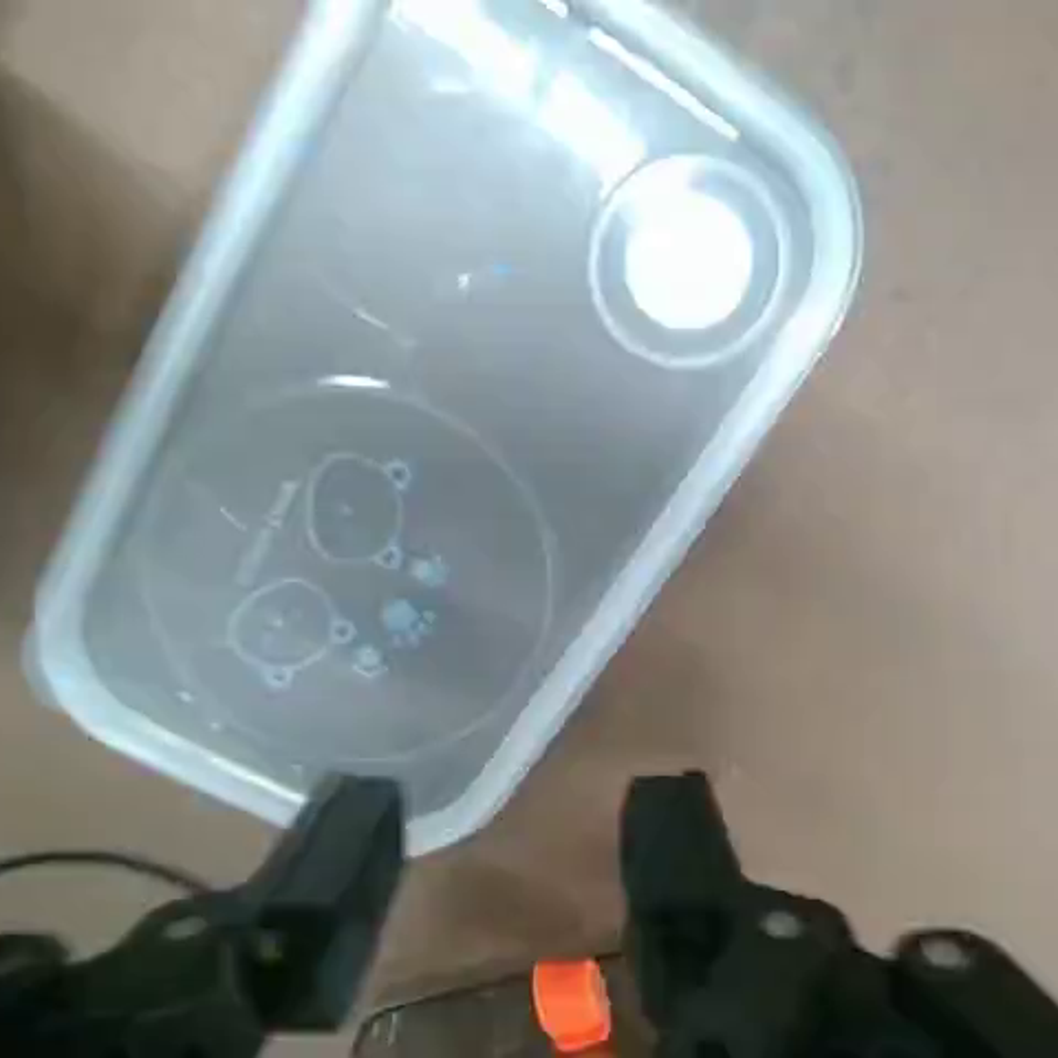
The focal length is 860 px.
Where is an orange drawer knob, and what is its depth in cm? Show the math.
Location: (563, 1006)
Edges: (536, 1011), (607, 997)
Apparent span = sqrt((607 - 536)**2 + (1011 - 997)**2) = 72 px
Physical span ~ 1.7 cm
Depth = focal length * physical span / apparent span = 860 * 1.7 / 72 = 20.3 cm
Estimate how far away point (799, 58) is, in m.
0.158
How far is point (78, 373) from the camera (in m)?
0.170
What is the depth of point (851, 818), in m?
0.219
